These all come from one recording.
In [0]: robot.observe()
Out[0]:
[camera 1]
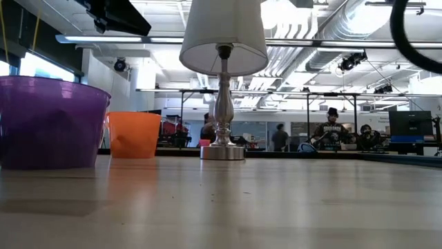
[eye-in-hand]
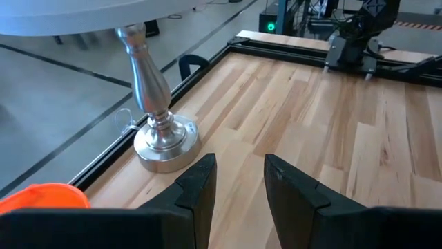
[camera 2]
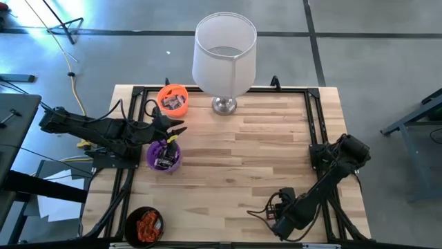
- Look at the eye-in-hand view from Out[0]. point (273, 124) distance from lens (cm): 49
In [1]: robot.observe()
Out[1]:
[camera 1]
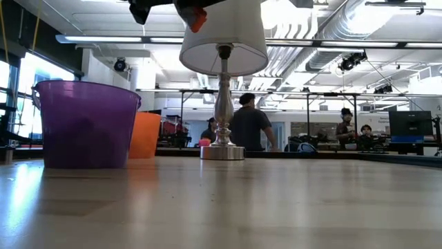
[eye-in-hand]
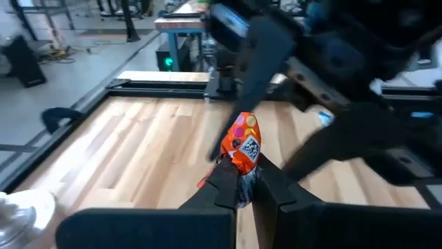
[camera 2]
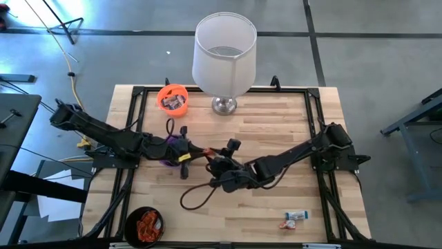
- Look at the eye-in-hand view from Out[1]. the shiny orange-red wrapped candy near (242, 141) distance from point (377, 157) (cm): 11
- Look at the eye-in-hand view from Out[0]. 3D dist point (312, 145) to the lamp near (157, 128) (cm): 30
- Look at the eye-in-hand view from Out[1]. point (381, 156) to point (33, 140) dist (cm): 257
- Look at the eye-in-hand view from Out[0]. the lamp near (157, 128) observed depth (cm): 40
